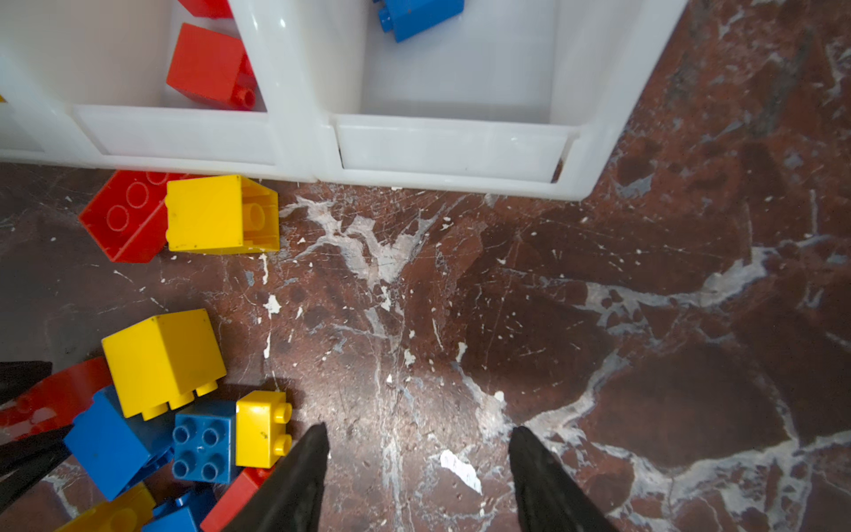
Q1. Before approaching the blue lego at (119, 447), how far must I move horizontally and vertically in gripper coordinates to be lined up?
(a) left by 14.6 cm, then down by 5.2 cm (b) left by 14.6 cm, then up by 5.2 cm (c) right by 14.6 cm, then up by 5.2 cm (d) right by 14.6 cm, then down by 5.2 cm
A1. a

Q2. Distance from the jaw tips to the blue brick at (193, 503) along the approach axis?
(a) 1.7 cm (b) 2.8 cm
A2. b

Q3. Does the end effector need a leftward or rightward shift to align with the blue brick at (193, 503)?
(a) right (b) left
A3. b

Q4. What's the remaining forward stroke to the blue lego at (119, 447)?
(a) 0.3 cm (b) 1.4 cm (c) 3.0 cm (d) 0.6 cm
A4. c

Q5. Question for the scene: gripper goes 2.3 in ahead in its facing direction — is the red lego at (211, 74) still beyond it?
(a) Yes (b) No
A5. a

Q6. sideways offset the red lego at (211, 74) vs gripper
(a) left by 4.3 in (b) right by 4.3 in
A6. a

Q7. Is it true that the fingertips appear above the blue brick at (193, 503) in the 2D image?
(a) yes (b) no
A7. a

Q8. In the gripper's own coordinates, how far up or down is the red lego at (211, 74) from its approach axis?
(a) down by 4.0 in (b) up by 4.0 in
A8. b

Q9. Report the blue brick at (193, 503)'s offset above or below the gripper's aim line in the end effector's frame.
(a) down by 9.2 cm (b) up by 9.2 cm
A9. a

